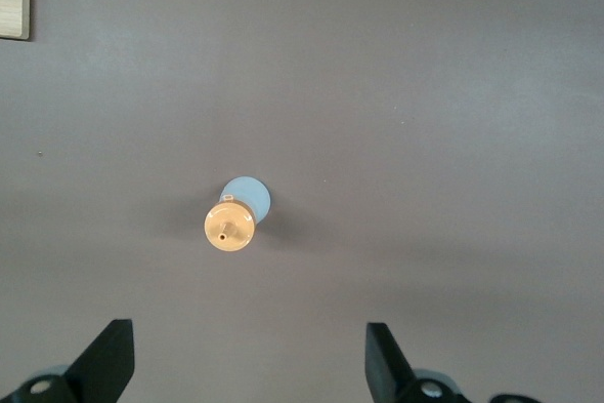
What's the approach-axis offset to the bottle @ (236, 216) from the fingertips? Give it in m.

0.252 metres.

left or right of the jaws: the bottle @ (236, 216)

Left.

